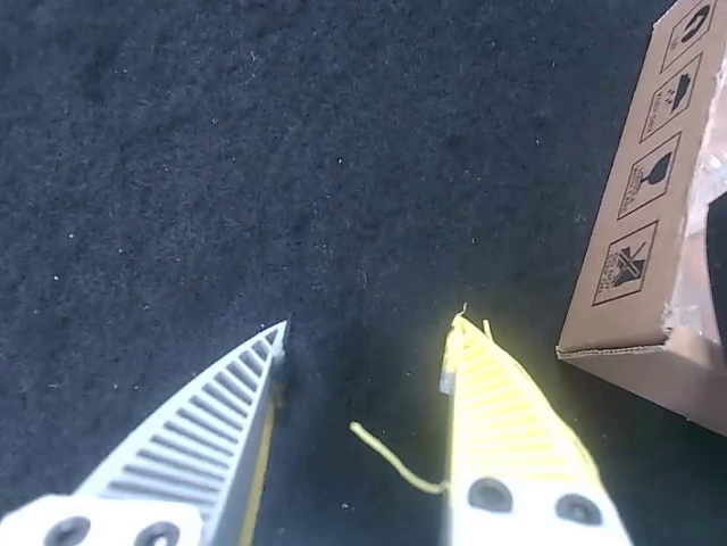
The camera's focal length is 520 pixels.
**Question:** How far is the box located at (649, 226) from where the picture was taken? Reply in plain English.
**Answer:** It's 0.148 m away.

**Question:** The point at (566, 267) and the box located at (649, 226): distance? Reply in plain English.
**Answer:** Just about 0.034 m.

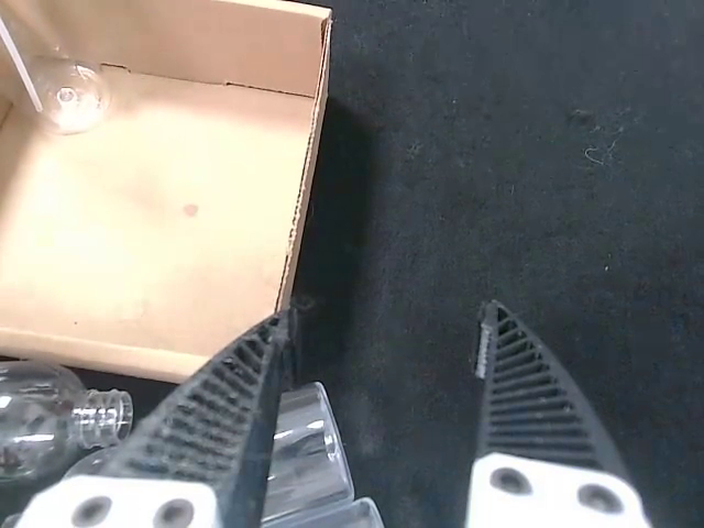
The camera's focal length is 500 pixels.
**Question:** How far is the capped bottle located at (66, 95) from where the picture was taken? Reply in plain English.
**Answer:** It's 0.243 m away.

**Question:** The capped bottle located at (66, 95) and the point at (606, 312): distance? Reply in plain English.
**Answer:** Just about 0.270 m.

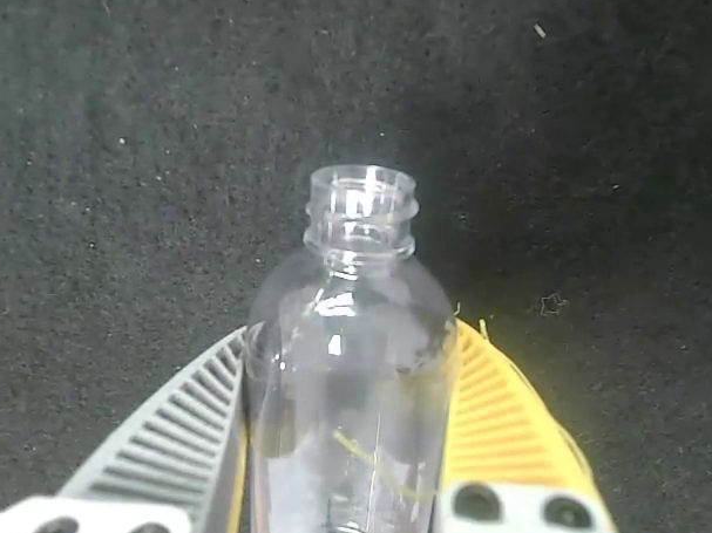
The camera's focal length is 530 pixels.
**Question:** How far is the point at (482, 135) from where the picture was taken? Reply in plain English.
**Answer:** It's 0.124 m away.

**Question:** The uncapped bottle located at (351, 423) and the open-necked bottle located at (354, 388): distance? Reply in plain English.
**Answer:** Just about 0.007 m.

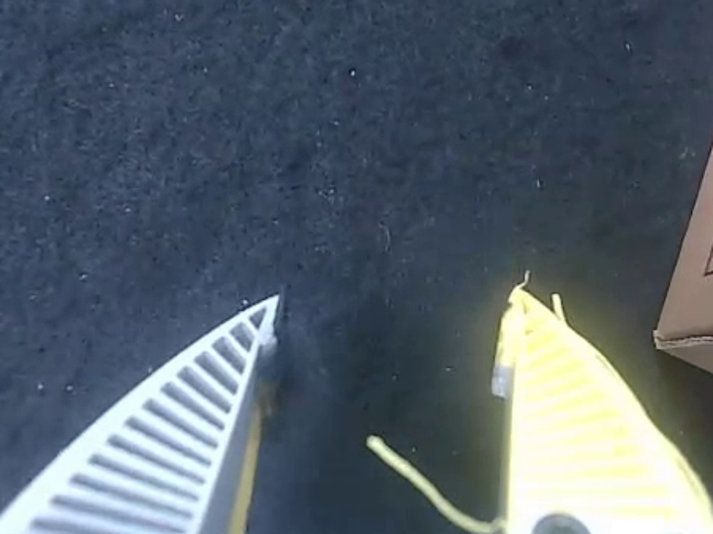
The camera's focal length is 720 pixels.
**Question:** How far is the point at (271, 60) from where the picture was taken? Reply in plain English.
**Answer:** It's 0.173 m away.

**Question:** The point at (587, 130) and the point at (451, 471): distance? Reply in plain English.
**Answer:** Just about 0.089 m.

